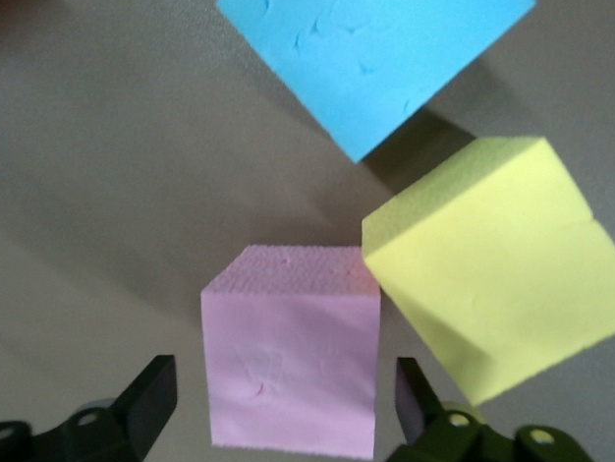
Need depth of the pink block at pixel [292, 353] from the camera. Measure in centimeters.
12.8 centimeters from the camera.
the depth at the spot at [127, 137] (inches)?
Looks like 7.1 inches.
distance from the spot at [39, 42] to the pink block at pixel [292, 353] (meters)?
0.180 meters or so.
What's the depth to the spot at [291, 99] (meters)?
0.165 meters, roughly.
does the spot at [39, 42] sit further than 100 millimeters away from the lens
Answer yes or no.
Yes
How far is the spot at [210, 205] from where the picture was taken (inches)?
About 7.2 inches from the camera.
